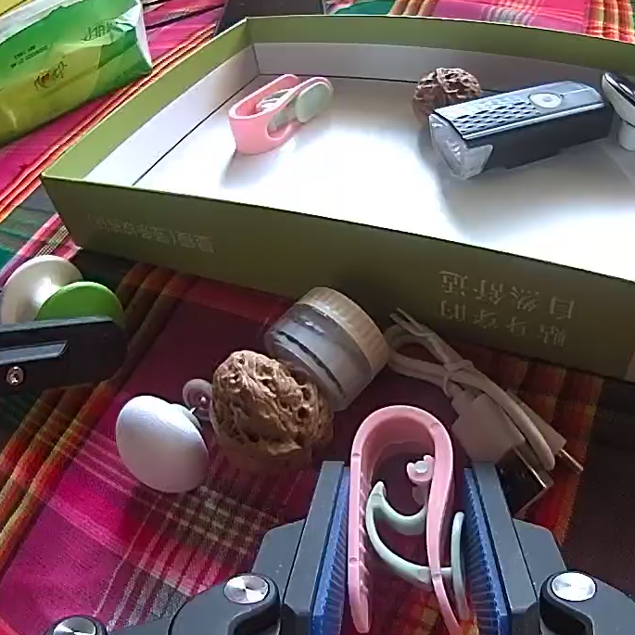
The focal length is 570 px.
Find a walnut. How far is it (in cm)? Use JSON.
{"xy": [268, 415], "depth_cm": 11.7}
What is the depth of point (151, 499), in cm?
13.3
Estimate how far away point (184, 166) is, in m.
0.23
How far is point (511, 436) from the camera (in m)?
0.12
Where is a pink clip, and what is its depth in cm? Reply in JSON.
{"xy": [397, 427], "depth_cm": 12.3}
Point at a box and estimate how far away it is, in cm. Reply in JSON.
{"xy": [510, 252], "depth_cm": 12.4}
